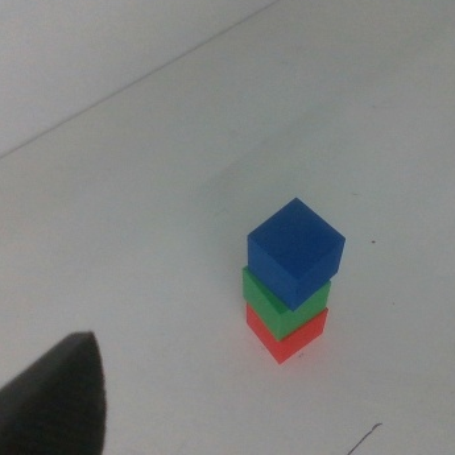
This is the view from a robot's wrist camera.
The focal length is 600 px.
Question: depth of the blue cube at x=297, y=244
Report lengths in inches. Answer in a sentence.
Answer: The range from the camera to the blue cube at x=297, y=244 is 16.4 in.

Question: Give your best guess for how wide the blue cube at x=297, y=244 is. Report lengths in inches. Answer in a sentence.
Answer: The estimated width of the blue cube at x=297, y=244 is 2.5 in.

